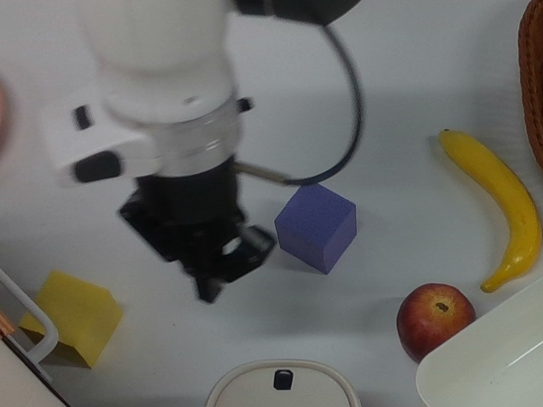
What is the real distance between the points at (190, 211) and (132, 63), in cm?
13.4
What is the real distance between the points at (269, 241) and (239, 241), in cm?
2.3
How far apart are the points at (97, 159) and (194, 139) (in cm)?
6.2
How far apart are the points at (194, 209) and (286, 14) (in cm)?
14.7
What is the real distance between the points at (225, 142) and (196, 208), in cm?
5.9
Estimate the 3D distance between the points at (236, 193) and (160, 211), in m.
0.058
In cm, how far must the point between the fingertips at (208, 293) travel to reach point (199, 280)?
3.5
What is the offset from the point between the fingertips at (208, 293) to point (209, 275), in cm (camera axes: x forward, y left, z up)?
-4.7, -1.0, 1.5
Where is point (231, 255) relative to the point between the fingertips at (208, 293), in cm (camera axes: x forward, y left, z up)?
-4.5, -2.8, 3.1
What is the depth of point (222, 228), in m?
0.649
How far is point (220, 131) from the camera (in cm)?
57.0
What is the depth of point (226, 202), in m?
0.632
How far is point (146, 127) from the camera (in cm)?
54.3
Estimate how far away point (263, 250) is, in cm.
66.9
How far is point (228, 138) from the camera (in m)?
0.584
